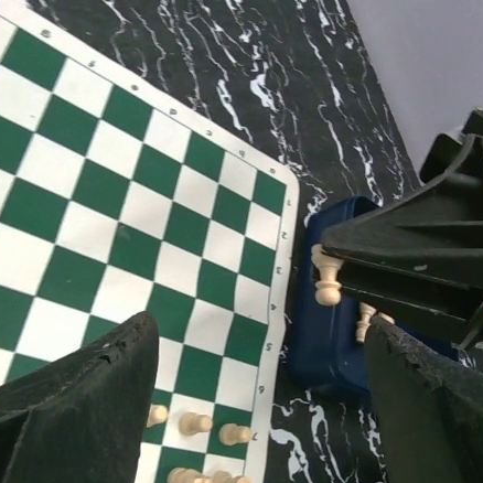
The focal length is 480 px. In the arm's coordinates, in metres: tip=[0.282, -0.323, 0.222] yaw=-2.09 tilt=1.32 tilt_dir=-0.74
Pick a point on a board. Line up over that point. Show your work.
Board: pixel (36, 204)
Going straight down, the gripper lands at: (52, 385)
Gap right in the image ≈ -0.029 m
Gap up in the image ≈ 0.115 m
Image right, in the arm's axes = (cos(yaw), sin(yaw)) = (cos(-2.09), sin(-2.09)) = (-0.496, -0.868)
Image up, in the arm's axes = (-sin(yaw), cos(yaw)) = (0.868, -0.496)
Move = gap right · image right + gap up · image up = -0.029 · (-0.496, -0.868) + 0.115 · (0.868, -0.496) = (0.114, -0.032) m
Goal = tip + move = (0.282, -0.323) + (0.114, -0.032) = (0.396, -0.355) m
Distance to move = √(0.114² + (-0.032)²) = 0.118 m
Lined up before the move (within 0.02 m)? 0.118 ≥ 0.02, so no
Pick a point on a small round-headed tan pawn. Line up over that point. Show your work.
Small round-headed tan pawn: pixel (195, 424)
Going straight down, the gripper lands at: (52, 385)
Gap right in the image ≈ 0.093 m
Gap up in the image ≈ -0.022 m
Image right, in the arm's axes = (cos(yaw), sin(yaw)) = (cos(-2.09), sin(-2.09)) = (-0.496, -0.868)
Image up, in the arm's axes = (-sin(yaw), cos(yaw)) = (0.868, -0.496)
Move = gap right · image right + gap up · image up = 0.093 · (-0.496, -0.868) + (-0.022) · (0.868, -0.496) = (-0.065, -0.070) m
Goal = tip + move = (0.282, -0.323) + (-0.065, -0.070) = (0.217, -0.393) m
Distance to move = √((-0.065)² + (-0.070)²) = 0.096 m
Lined up before the move (within 0.02 m)? 0.096 ≥ 0.02, so no
